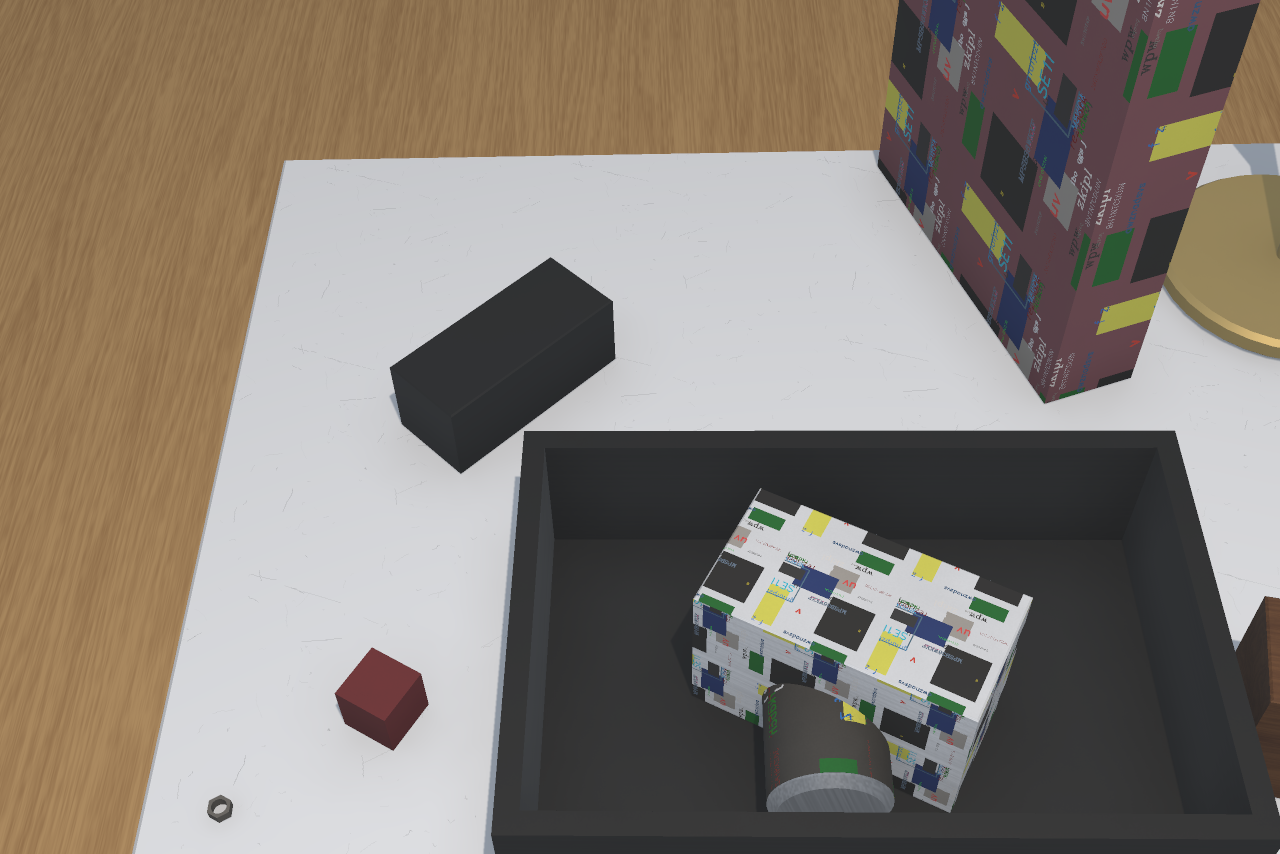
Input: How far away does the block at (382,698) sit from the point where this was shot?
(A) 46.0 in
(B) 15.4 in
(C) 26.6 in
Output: (C) 26.6 in
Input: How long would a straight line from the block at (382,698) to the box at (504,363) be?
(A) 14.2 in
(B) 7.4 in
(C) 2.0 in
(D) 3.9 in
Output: (B) 7.4 in
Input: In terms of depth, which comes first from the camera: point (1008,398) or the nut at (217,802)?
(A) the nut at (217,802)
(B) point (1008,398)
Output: (A) the nut at (217,802)
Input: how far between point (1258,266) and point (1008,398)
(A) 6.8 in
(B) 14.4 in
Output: (A) 6.8 in
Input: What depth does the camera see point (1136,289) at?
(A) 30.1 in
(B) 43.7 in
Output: (A) 30.1 in
